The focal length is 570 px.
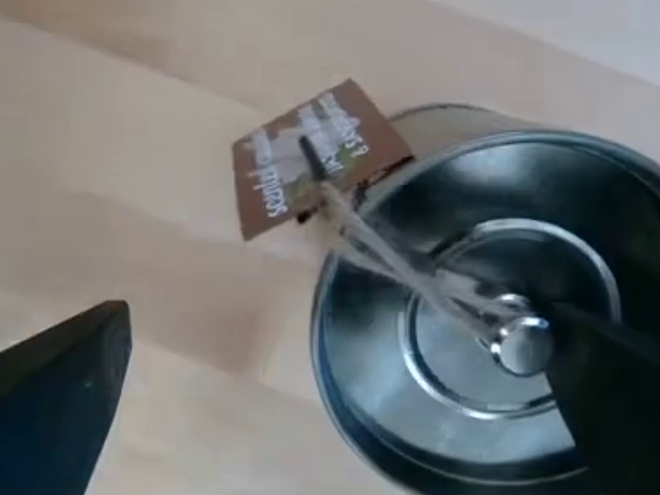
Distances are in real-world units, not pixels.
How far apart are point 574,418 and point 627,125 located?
0.369 ft

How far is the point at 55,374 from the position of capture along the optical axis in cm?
7.6

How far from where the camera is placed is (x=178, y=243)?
0.193m

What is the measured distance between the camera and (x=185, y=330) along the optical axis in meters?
0.202

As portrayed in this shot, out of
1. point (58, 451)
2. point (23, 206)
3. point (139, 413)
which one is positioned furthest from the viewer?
point (139, 413)

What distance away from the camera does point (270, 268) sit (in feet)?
0.636

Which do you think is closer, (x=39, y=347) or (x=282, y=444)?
(x=39, y=347)

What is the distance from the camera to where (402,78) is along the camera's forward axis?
0.576 feet

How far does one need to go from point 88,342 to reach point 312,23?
0.405 ft

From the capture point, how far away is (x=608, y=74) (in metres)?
0.174

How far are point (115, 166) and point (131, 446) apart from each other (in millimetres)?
108

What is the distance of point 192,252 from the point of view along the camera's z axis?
0.634ft

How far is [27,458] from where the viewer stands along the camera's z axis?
70 millimetres

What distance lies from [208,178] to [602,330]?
129 mm

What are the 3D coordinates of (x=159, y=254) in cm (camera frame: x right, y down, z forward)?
(-5.9, 0.2, 19.4)

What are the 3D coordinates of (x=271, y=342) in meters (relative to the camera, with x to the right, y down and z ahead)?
(-0.021, 0.033, 0.202)

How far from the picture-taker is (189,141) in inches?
7.19

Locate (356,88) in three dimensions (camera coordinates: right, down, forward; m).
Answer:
(0.008, -0.048, 0.171)

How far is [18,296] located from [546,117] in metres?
0.190

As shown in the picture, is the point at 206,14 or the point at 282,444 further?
the point at 282,444

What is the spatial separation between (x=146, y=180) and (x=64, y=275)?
0.048 m

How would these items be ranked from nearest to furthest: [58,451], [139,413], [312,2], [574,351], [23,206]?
[58,451]
[574,351]
[312,2]
[23,206]
[139,413]
